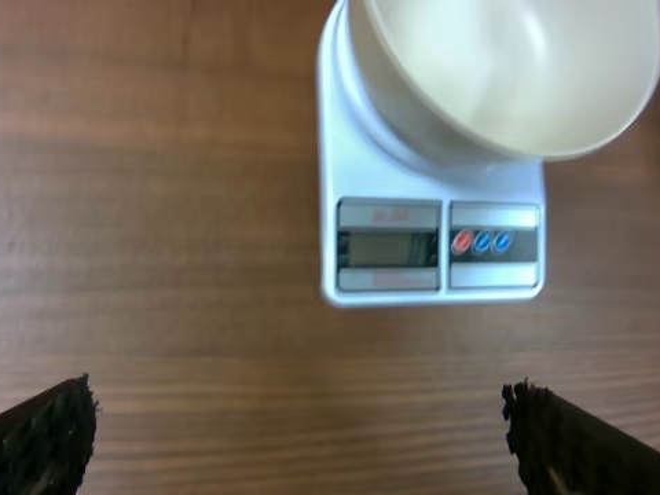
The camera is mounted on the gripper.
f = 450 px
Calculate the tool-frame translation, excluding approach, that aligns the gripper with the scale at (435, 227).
Right by 7.6 centimeters and down by 3.7 centimeters.
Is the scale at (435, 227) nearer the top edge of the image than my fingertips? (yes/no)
Yes.
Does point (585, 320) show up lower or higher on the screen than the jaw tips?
Higher.
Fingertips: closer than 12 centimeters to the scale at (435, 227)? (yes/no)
No.
